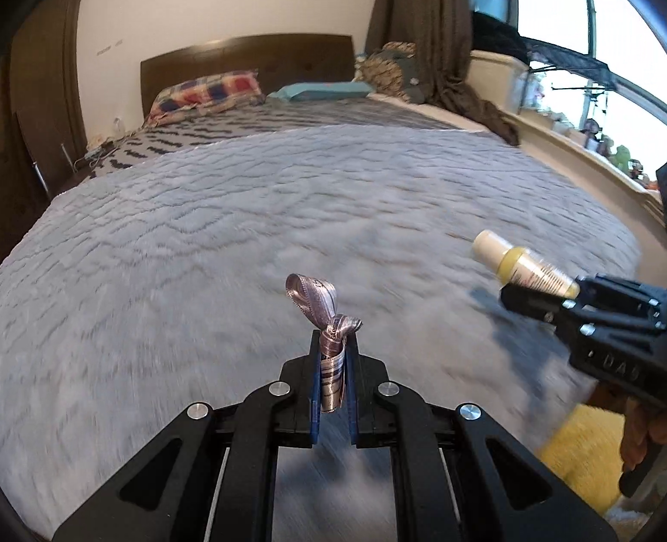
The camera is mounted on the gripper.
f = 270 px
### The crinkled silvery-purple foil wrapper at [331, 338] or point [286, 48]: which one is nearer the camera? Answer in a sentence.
Weighing the crinkled silvery-purple foil wrapper at [331, 338] against point [286, 48] for camera distance, the nearer is the crinkled silvery-purple foil wrapper at [331, 338].

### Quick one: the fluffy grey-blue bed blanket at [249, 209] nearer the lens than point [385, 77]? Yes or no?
yes

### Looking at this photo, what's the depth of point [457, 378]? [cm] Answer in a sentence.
Point [457, 378] lies at roughly 14.4 cm from the camera.

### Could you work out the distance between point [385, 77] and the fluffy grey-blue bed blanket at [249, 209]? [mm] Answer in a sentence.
Measured in 3D, the distance from point [385, 77] to the fluffy grey-blue bed blanket at [249, 209] is 1621 mm.

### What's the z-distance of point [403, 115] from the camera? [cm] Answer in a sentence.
From the viewpoint of this photo, point [403, 115] is 97.1 cm away.

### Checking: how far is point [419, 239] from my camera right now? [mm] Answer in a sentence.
The range from the camera to point [419, 239] is 250 mm.

